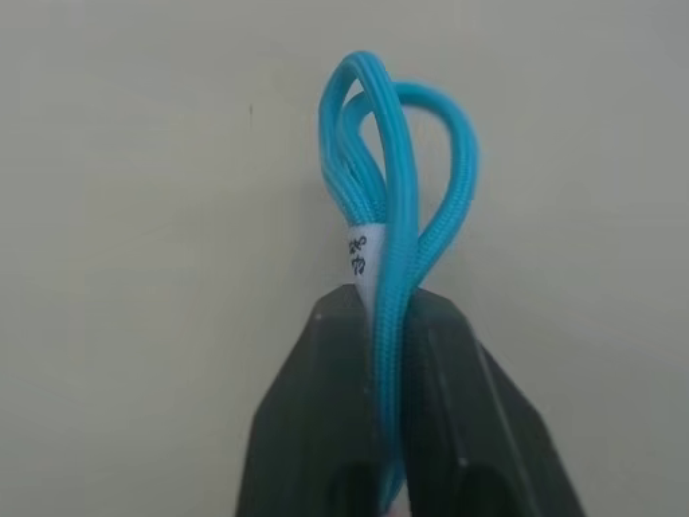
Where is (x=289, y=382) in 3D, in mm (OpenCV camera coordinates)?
(-7, 16, 67)

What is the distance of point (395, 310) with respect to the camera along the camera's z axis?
80 mm

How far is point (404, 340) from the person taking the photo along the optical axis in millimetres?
77

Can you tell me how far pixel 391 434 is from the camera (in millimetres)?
75

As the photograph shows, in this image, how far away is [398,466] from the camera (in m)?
0.08

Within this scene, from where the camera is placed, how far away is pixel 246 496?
0.198 feet

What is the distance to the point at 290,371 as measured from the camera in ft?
0.22

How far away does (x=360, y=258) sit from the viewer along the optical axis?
8.8cm

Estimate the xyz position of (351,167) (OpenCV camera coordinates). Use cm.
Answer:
(0.1, -1.7, 10.0)

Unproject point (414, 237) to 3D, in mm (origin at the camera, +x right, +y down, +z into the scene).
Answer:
(11, -3, 85)

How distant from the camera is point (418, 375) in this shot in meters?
0.07

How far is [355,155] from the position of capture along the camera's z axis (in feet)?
0.33
